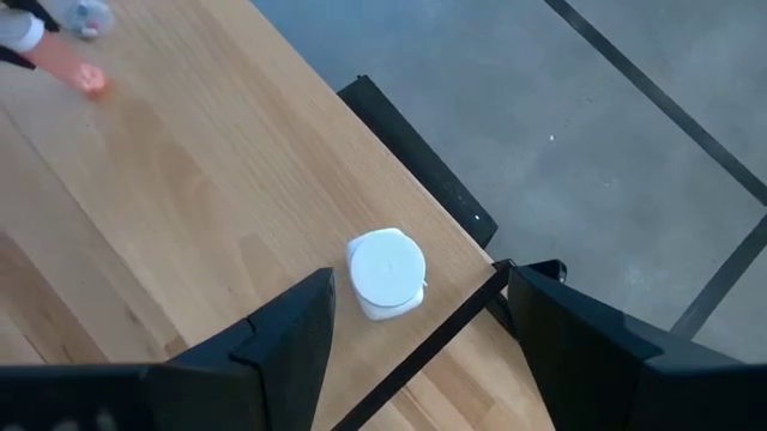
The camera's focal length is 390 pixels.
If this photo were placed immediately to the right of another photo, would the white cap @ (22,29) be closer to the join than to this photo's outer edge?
Yes
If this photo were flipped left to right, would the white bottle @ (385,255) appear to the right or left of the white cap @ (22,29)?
Left
